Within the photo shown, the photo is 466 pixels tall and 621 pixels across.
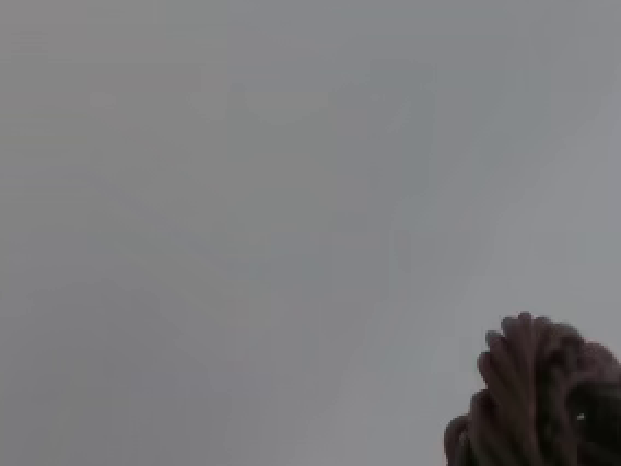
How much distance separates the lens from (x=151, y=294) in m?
0.408

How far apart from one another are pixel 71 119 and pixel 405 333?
17.2 cm

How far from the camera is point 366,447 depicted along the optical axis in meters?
0.509

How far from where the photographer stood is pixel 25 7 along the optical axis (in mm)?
325

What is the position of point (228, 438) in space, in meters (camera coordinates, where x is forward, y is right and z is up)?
(0.469, -0.029, -0.072)

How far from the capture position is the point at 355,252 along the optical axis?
43.8cm

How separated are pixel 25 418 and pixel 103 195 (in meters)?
0.087

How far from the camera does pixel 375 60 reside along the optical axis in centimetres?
38.9

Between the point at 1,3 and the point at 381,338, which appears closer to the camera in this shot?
the point at 1,3

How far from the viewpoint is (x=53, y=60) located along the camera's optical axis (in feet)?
1.110

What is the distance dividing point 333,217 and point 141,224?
2.64 inches

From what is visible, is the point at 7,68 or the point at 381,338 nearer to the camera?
the point at 7,68

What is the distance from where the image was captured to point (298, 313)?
17.53 inches

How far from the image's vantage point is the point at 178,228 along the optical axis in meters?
0.396

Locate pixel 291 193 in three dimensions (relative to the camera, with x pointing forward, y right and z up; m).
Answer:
(0.409, -0.006, 0.012)

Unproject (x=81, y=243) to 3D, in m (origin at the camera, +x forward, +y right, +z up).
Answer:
(0.382, -0.066, -0.003)

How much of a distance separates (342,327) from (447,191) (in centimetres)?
6.0

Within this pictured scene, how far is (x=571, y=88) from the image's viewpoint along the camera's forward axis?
435 mm

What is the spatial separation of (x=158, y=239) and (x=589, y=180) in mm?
160

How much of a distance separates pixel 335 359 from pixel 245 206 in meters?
0.088
